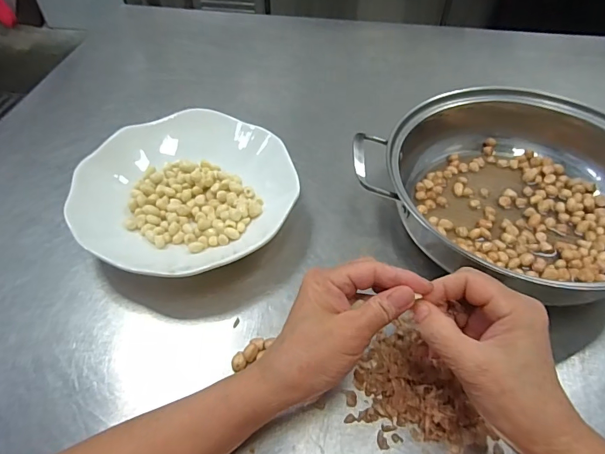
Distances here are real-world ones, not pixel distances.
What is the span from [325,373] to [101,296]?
0.245 meters

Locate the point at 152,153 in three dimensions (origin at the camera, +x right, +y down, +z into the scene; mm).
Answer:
(-172, -84, 473)

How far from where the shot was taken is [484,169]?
1.615 ft

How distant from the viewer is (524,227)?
0.433 meters

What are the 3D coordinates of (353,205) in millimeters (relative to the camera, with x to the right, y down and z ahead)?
(58, -25, 468)

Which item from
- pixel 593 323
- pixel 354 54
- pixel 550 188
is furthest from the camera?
pixel 354 54

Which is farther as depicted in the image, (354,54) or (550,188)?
(354,54)

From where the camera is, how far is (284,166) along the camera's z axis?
447 millimetres

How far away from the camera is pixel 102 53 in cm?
68.0

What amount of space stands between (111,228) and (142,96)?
26.3cm

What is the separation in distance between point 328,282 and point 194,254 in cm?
17.4

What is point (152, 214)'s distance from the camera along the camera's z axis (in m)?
0.434

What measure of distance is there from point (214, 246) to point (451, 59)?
483 mm

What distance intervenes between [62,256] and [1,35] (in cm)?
218.7

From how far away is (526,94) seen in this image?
0.447 m

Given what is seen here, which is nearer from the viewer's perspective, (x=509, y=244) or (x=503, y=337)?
(x=503, y=337)

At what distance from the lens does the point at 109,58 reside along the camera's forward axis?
2.184 ft

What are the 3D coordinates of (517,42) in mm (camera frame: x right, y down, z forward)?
(352, -302, 675)

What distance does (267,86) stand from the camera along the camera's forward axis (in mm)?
617

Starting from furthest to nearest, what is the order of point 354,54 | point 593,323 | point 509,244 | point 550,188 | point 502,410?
point 354,54 > point 550,188 > point 509,244 > point 593,323 > point 502,410

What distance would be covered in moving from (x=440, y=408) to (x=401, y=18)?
5.795 ft

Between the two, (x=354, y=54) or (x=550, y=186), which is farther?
(x=354, y=54)

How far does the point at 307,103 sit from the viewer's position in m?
0.594
